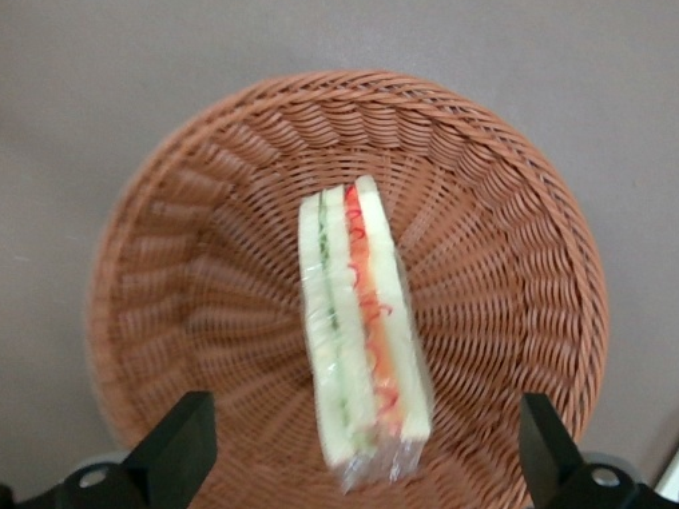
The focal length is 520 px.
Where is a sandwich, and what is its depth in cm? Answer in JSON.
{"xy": [360, 335], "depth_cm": 24.3}
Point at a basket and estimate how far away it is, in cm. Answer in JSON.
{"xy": [513, 215], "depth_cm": 31.2}
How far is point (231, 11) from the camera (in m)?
0.322
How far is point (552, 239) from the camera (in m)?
0.295
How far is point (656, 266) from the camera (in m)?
0.349
